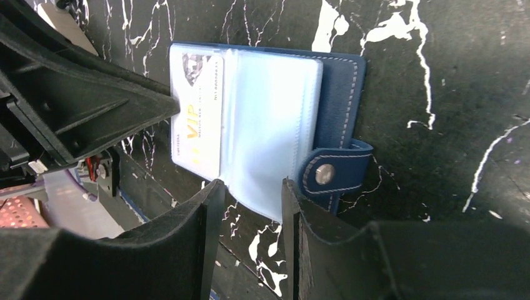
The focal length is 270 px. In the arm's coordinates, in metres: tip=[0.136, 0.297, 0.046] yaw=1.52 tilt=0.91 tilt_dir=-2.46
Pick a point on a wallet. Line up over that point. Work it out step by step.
Wallet: pixel (264, 123)
Spot straight below the gripper: (268, 177)
Offset right in the picture ≈ -0.004 m
Offset up in the picture ≈ 0.032 m
Picture right, in the arm's axes = (cos(yaw), sin(yaw)) = (cos(1.52), sin(1.52)) = (0.051, 0.999)
Picture up, in the arm's axes = (-sin(yaw), cos(yaw)) = (-0.999, 0.051)
Move = offset right × picture right + offset up × picture up = -0.004 × (0.051, 0.999) + 0.032 × (-0.999, 0.051) = (-0.032, -0.002) m
Target = tip + move = (0.136, 0.297) + (-0.032, -0.002) = (0.104, 0.295) m
Distance to move = √((-0.032)² + (-0.002)²) = 0.032 m
Already lined up (within 0.02 m)? 0.032 ≥ 0.02, so no
